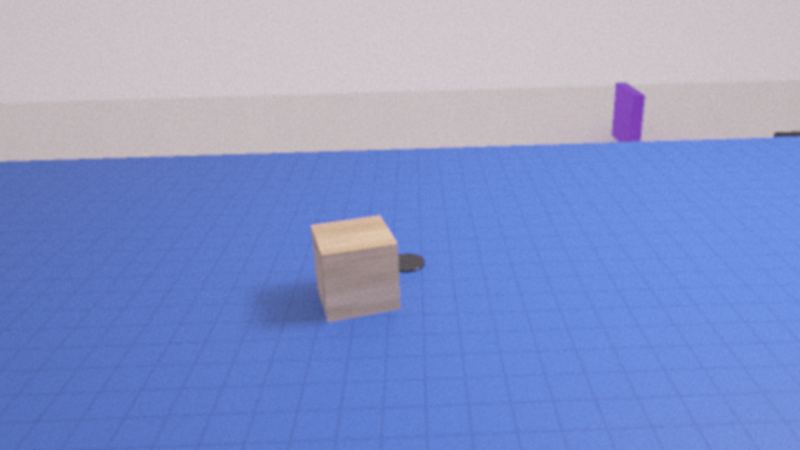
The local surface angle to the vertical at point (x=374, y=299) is 0°.
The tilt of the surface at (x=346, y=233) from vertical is 90°.
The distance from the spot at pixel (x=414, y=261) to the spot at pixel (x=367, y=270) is 0.072 metres.
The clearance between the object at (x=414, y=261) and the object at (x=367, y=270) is 0.009 metres.
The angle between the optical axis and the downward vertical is 66°.
